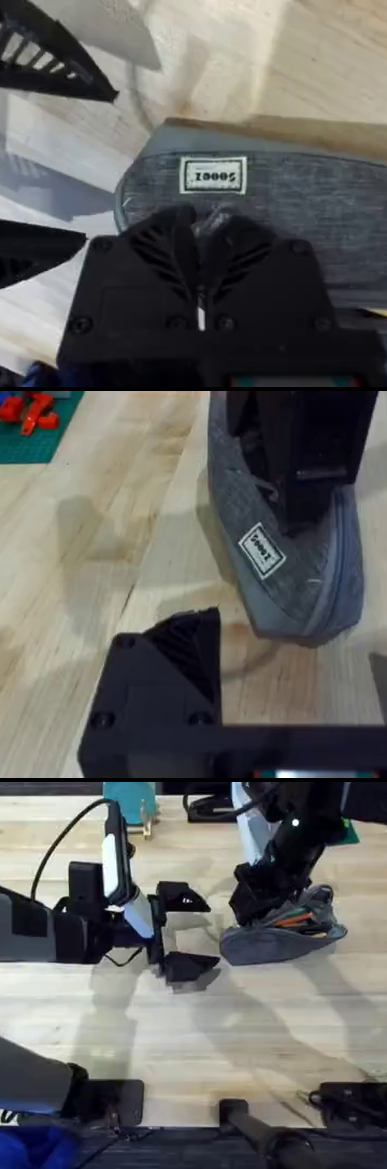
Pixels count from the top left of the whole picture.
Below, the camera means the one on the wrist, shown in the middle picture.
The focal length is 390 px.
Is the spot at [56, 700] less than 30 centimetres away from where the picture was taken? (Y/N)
Y
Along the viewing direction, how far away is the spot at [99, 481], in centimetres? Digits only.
38.1
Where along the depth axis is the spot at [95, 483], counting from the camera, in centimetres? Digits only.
37.9
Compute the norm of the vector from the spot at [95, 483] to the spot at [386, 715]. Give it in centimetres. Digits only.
31.1
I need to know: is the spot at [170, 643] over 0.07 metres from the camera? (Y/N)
Y
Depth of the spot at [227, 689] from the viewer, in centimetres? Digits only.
23.9
